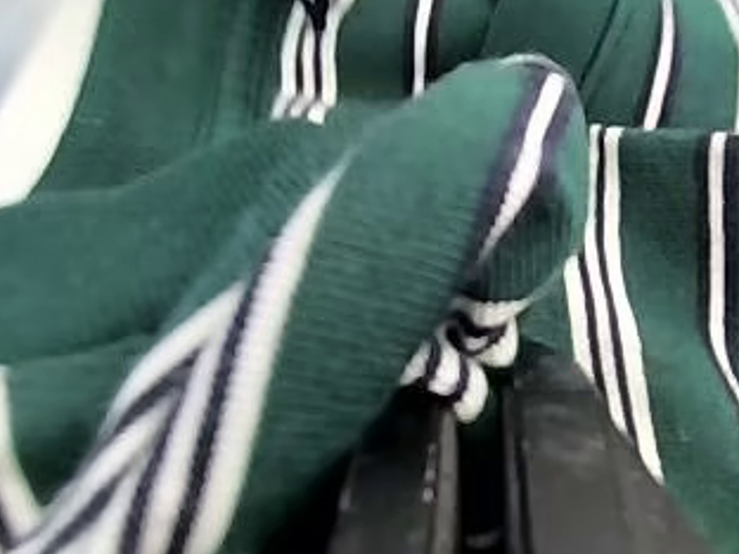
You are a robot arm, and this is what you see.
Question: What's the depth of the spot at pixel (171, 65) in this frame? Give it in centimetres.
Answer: 14 cm

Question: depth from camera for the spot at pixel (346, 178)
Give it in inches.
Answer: 3 in

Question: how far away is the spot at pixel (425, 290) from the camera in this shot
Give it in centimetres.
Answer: 7 cm

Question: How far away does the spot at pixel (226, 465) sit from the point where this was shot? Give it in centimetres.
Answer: 6 cm

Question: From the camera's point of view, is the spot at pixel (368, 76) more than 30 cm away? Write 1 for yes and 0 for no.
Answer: 0

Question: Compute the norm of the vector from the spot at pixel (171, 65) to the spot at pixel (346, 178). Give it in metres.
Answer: 0.08 m

